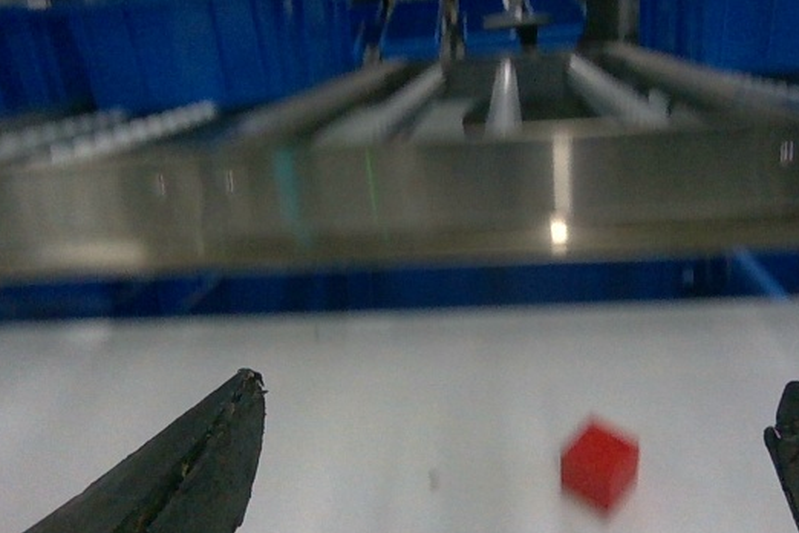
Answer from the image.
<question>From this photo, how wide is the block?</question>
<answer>Approximately 4.9 cm.</answer>
